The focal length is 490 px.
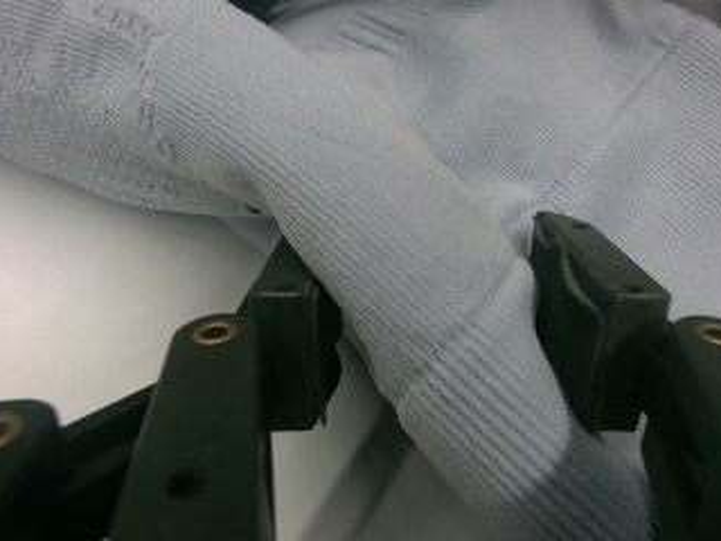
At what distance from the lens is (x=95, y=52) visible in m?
0.10

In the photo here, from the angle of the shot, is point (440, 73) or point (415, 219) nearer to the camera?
point (415, 219)

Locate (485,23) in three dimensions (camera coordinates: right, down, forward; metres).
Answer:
(0.034, -0.068, 0.131)

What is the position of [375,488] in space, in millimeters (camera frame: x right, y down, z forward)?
(3, 43, 97)

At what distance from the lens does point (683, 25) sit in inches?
4.58

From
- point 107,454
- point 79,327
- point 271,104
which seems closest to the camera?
point 107,454

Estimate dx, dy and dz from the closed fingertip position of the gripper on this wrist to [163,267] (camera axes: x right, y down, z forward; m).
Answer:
(-0.066, -0.003, 0.010)

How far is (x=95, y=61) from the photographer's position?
0.10 m

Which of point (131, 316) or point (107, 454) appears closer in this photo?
point (107, 454)

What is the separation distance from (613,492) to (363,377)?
0.05 metres

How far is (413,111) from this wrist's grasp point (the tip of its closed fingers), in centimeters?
4.7

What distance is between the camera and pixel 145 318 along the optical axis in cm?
11.4

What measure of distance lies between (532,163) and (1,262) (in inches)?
5.02

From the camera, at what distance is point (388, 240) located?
8.1cm

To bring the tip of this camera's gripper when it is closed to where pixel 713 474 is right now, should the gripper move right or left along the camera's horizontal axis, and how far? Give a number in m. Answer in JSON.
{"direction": "right", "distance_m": 0.020}

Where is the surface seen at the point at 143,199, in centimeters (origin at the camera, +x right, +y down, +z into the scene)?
(-4.9, -1.6, 11.5)

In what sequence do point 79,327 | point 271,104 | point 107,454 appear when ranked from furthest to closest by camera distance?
point 79,327, point 271,104, point 107,454

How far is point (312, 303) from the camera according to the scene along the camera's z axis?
0.08 metres

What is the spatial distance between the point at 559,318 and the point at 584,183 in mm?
47

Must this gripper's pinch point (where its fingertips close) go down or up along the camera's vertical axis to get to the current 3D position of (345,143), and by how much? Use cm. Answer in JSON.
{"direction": "up", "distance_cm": 2.4}

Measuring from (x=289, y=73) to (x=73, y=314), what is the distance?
0.07 metres

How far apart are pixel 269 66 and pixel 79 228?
0.07 m

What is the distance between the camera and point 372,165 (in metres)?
0.08

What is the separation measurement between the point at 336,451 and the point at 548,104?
0.318 feet

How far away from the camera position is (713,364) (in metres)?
0.06

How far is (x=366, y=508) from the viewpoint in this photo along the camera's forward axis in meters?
0.10

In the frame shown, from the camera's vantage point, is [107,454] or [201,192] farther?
[201,192]
